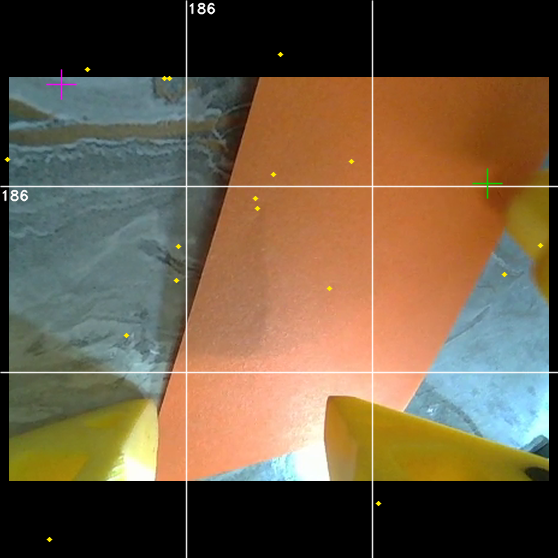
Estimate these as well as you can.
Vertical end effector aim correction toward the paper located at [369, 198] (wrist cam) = up
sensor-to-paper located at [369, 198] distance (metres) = 0.10
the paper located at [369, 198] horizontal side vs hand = right
